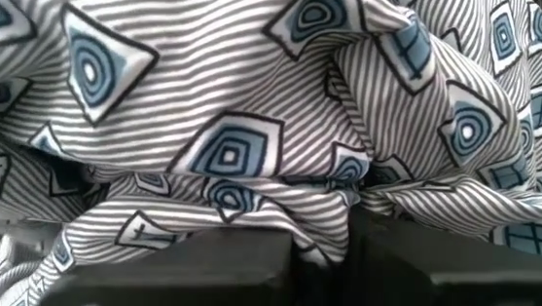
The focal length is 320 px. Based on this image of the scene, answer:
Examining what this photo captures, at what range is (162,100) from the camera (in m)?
0.078

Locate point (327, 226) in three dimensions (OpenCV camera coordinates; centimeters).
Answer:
(1.4, 1.9, 7.9)

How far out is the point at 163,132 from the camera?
0.079m

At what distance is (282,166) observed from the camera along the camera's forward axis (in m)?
0.083

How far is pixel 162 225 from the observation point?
0.272ft

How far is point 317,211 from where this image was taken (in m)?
0.079

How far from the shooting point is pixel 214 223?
0.265 feet

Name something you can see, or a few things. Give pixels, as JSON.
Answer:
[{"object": "grey cloth", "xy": [325, 236]}]

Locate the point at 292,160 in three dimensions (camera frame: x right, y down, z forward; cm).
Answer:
(0.6, 0.2, 8.4)

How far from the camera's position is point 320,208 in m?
0.079

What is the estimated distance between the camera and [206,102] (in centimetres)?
7.7
